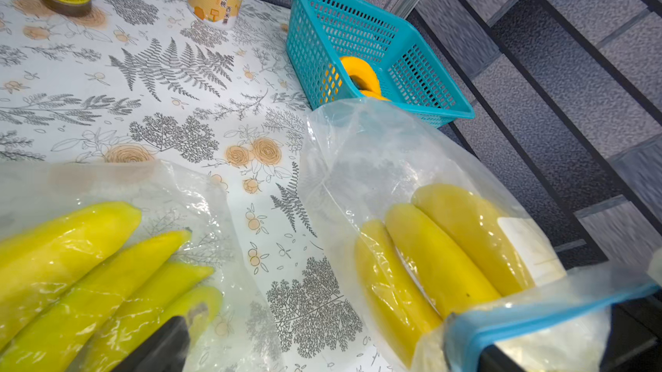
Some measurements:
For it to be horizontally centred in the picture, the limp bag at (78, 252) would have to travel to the right.
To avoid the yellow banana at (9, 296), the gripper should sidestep right.
